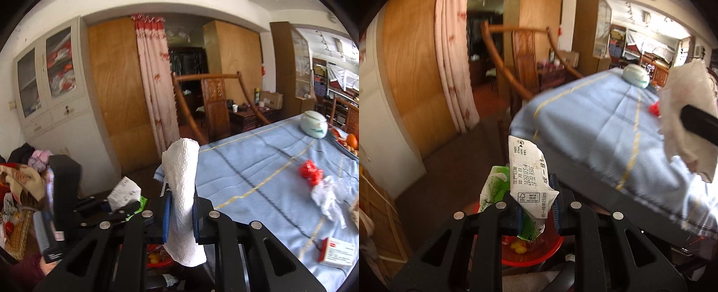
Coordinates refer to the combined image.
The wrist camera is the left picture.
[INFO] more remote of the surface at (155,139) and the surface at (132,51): surface at (155,139)
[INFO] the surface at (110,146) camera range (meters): 1.38
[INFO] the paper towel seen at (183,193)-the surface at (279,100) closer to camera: paper towel seen at (183,193)
